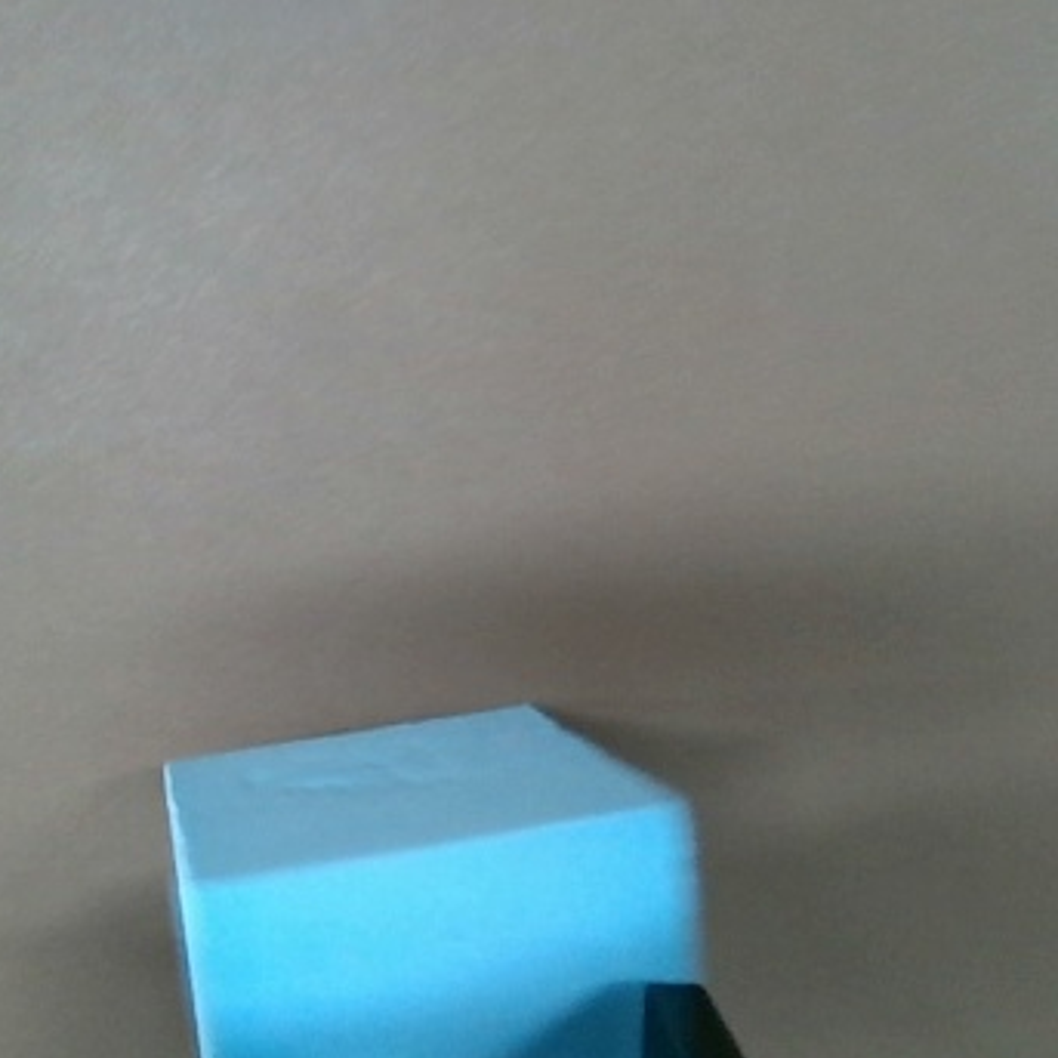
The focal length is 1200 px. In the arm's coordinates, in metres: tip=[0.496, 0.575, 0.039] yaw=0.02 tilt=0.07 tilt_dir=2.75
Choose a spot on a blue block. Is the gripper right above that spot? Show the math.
Blue block: pixel (424, 1013)
Spot straight below the gripper: (302, 1003)
Offset right in the image ≈ 0.017 m
Offset up in the image ≈ 0.009 m
Image right, in the arm's axes = (cos(yaw), sin(yaw)) = (cos(0.02), sin(0.02)) = (1.000, 0.020)
Image up, in the arm's axes = (-sin(yaw), cos(yaw)) = (-0.020, 1.000)
Move = offset right × image right + offset up × image up = 0.017 × (1.000, 0.020) + 0.009 × (-0.020, 1.000) = (0.017, 0.009) m
Goal = tip + move = (0.496, 0.575) + (0.017, 0.009) = (0.513, 0.584) m
Length of the move = √(0.017² + 0.009²) = 0.019 m
Lined up (within 0.02 m)? 0.019 < 0.02, so yes
